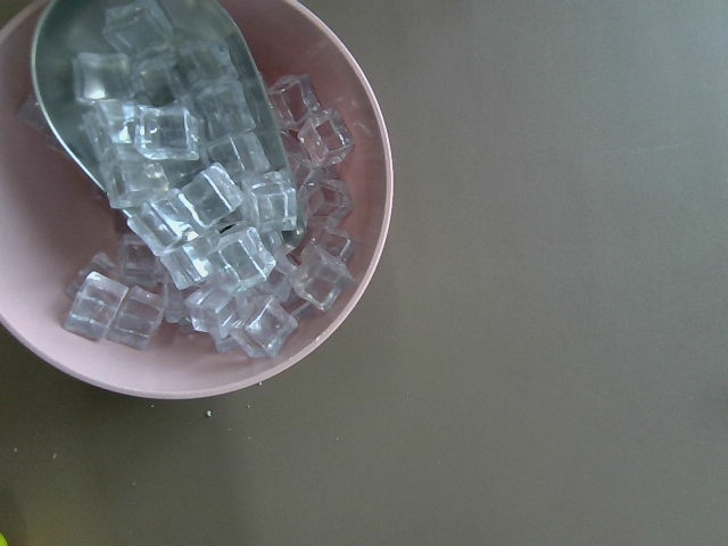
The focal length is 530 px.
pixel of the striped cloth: not in view
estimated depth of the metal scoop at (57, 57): 23 cm
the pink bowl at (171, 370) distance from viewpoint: 26 cm
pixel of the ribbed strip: not in frame
